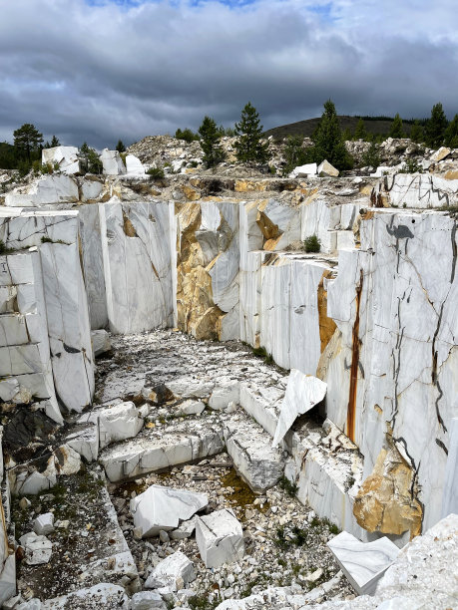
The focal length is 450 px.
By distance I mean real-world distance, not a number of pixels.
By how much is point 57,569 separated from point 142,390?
3.24 meters

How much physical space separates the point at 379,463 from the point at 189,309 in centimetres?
639

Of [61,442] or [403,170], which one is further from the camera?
[403,170]

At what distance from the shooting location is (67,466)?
19.4ft

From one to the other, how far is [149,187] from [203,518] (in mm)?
8549

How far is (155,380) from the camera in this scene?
7.89m

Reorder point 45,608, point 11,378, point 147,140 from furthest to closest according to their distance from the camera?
point 147,140
point 11,378
point 45,608

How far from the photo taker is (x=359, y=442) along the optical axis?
18.5ft

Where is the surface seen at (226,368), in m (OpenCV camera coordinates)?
(-0.06, 1.19, 8.39)

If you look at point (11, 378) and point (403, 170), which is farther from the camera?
point (403, 170)

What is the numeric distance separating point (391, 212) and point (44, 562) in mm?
5212

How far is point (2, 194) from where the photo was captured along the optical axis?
10.9 meters

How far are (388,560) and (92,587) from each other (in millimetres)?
2783

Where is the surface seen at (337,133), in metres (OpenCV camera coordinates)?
(4.40, -6.96, 18.12)

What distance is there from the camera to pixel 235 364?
858cm

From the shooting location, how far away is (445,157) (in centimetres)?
1520

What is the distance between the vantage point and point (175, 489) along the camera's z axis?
5.90 metres

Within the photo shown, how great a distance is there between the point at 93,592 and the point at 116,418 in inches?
106

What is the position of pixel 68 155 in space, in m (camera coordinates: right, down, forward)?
(-4.39, -4.08, 12.25)

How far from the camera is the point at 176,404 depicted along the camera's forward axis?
24.6ft

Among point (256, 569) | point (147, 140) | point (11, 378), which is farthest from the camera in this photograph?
point (147, 140)

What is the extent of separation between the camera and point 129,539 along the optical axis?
5.46 m

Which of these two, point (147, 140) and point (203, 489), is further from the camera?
point (147, 140)
